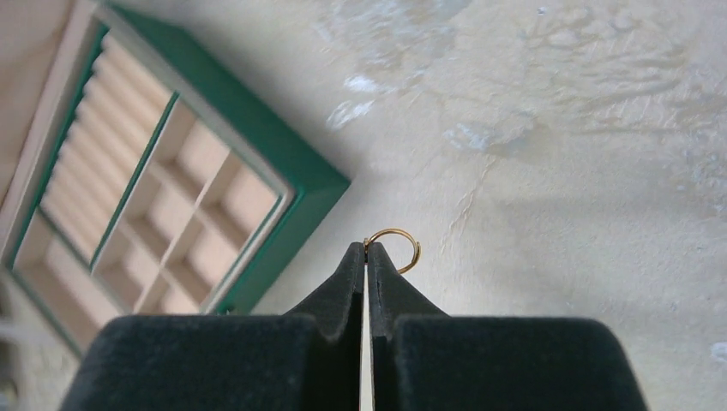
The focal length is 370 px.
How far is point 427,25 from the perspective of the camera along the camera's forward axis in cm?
20.6

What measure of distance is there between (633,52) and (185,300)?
0.285 meters

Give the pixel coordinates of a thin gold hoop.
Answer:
(396, 248)

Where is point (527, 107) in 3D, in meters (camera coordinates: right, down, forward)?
(0.082, -0.055, 0.195)

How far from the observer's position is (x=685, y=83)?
0.170 metres

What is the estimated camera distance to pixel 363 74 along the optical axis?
222mm

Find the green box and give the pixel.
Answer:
(309,175)

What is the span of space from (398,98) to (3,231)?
0.307m

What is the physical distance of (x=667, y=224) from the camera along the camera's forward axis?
181 mm

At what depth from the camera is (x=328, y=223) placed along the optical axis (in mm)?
247

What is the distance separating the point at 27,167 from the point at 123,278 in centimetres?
10.1

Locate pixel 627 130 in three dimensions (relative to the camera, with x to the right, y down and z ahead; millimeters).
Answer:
(126, -40, 181)

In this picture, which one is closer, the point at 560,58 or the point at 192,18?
the point at 560,58

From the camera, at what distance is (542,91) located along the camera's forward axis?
191 mm

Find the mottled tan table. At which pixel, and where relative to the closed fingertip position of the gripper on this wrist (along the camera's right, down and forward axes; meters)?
(556, 128), offset (0.098, -0.058, 0.042)

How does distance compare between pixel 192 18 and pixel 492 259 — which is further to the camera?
pixel 192 18

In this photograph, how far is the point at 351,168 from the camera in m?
0.235

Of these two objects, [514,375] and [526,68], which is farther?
[526,68]

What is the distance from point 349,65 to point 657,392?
248 millimetres

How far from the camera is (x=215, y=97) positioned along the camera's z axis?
20.7 cm
